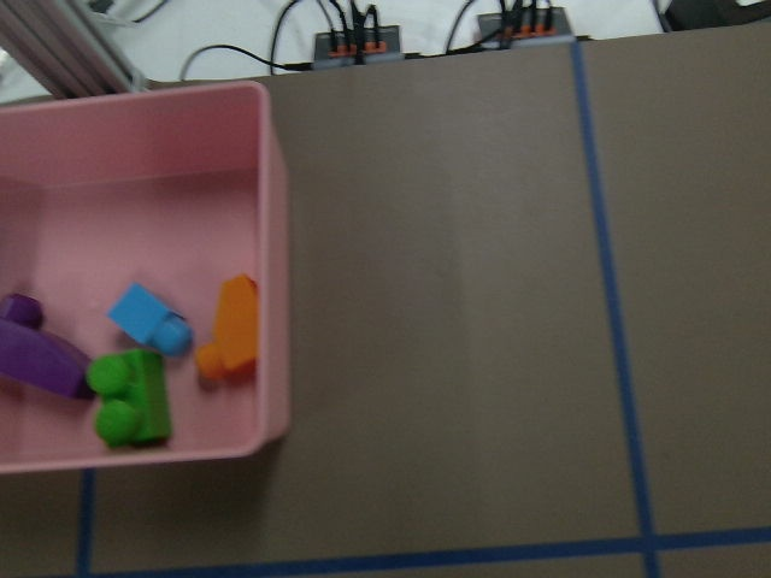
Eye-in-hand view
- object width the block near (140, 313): 32 mm.
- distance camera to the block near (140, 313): 408 mm.
